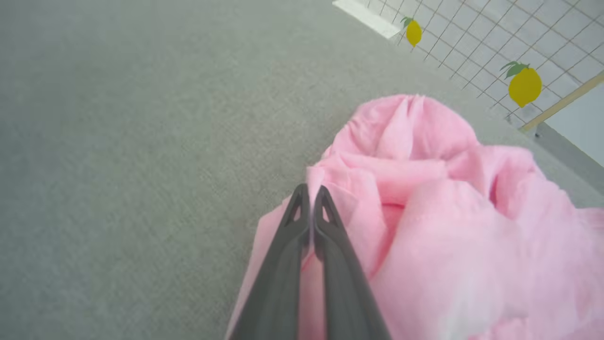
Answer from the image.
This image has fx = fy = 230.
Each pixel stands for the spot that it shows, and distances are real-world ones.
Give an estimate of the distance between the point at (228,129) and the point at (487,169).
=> 17.1 cm
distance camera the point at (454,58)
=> 64.7 cm
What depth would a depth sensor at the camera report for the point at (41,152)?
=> 15.1 cm
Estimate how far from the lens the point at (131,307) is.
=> 12.2 cm
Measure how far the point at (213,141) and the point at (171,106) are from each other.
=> 4.6 cm
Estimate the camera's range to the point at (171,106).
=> 17.8 cm
